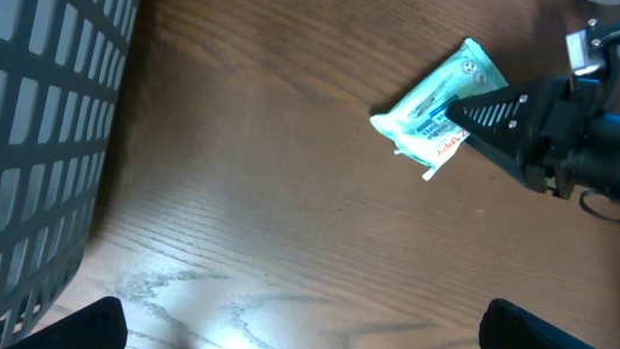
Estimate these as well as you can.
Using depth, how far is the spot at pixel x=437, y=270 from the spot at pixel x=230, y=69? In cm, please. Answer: 28.8 centimetres
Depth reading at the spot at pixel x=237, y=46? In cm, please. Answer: 33.4 centimetres
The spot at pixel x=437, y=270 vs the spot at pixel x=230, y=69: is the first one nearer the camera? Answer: no
